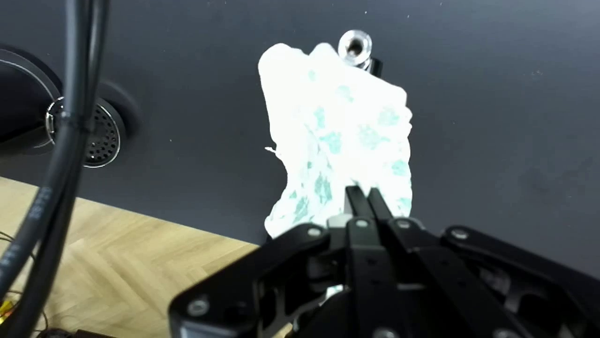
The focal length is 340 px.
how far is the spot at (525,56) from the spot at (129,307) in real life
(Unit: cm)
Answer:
179.4 cm.
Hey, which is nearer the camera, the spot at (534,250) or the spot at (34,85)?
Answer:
The spot at (34,85).
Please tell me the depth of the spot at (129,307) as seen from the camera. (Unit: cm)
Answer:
161.3 cm.
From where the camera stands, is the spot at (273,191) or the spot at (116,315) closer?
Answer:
The spot at (273,191).
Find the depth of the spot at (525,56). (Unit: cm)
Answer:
38.4 cm.
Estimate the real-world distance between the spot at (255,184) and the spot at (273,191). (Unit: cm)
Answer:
2.6 cm.
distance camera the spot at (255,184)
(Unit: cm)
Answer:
46.7 cm.
